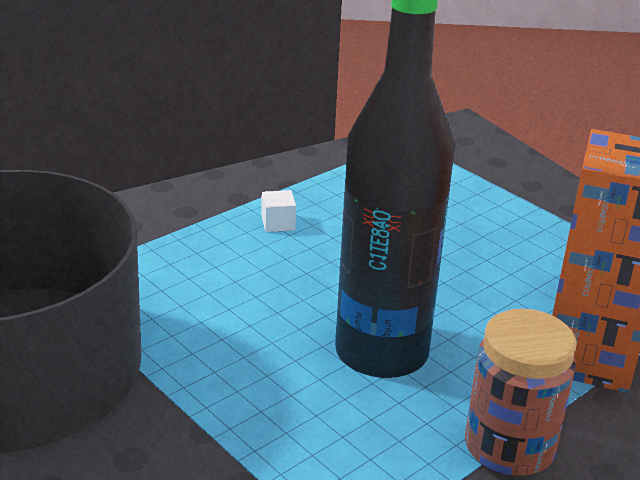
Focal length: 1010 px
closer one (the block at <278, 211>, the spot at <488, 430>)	the spot at <488, 430>
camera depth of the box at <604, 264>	724 millimeters
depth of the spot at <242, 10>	1337 millimeters
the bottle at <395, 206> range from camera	696 millimeters
